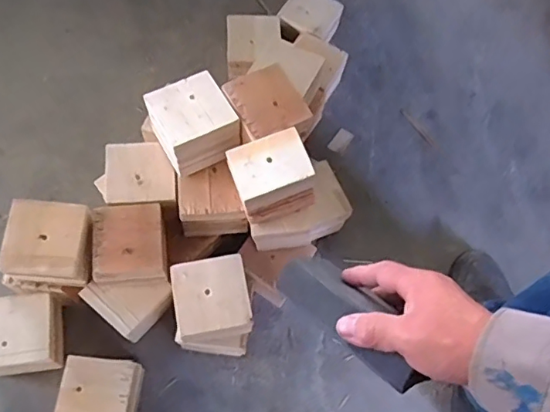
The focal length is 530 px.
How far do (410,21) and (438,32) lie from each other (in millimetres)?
58

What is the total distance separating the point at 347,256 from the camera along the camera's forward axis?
32.95 inches

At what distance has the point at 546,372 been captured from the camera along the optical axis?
1.123ft

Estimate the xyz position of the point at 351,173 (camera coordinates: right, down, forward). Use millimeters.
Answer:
(131, -55, 897)

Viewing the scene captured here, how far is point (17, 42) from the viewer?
945 mm

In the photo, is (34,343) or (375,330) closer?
(375,330)

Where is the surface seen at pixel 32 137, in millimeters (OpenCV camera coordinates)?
(-411, -116, 894)

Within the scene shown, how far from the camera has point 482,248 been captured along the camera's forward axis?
861 millimetres

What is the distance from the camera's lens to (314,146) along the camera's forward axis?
0.909m

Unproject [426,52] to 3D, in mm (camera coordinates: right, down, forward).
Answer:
(292, -295, 1015)

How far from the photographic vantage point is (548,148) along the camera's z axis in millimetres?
944

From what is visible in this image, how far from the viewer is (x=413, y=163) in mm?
910

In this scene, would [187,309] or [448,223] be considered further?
[448,223]

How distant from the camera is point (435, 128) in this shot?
94.0 centimetres

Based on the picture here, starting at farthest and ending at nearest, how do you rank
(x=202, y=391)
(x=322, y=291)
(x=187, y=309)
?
(x=202, y=391) → (x=187, y=309) → (x=322, y=291)

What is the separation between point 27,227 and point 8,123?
33.4cm

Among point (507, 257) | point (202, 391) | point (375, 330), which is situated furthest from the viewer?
point (507, 257)

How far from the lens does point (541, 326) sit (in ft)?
1.212

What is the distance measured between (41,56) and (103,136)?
0.202 meters

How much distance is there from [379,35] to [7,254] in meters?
0.766

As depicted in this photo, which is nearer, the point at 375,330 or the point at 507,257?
the point at 375,330

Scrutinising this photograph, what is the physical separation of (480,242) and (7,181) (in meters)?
0.782

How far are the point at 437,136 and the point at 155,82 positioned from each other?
0.515 m
